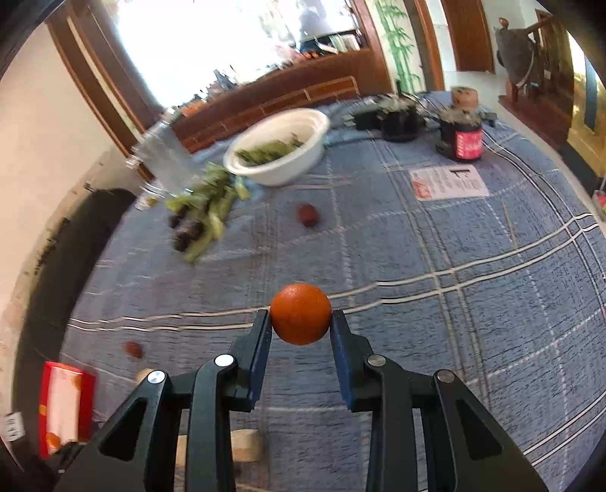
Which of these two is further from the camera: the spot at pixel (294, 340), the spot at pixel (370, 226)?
the spot at pixel (370, 226)

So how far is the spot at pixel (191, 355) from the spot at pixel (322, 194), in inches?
8.5 in

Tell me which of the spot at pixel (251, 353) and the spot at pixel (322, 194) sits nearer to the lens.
the spot at pixel (251, 353)

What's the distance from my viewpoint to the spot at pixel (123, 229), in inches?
18.2 in

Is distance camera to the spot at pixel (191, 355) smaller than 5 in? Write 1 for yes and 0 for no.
0

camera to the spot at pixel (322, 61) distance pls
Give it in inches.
25.7 in

